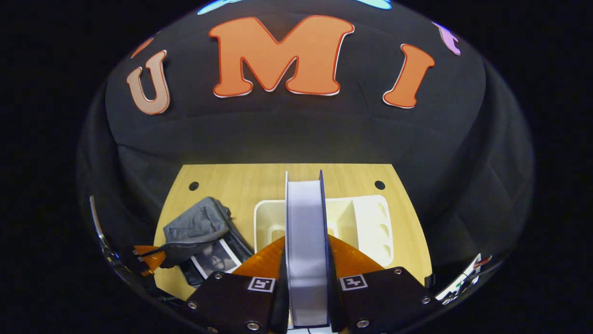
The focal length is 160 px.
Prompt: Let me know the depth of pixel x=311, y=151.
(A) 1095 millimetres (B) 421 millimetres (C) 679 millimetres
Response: (C) 679 millimetres

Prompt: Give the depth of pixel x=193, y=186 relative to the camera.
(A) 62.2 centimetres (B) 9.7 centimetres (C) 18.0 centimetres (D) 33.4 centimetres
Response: (A) 62.2 centimetres

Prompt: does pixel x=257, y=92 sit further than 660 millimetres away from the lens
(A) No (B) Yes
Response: (A) No

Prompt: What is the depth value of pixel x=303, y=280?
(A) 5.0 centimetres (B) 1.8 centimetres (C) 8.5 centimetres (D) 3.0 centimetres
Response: (C) 8.5 centimetres

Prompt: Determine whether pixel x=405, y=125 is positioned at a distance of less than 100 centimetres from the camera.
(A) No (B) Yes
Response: (B) Yes

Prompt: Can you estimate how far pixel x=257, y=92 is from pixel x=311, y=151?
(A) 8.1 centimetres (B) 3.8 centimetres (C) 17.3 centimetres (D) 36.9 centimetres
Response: (D) 36.9 centimetres

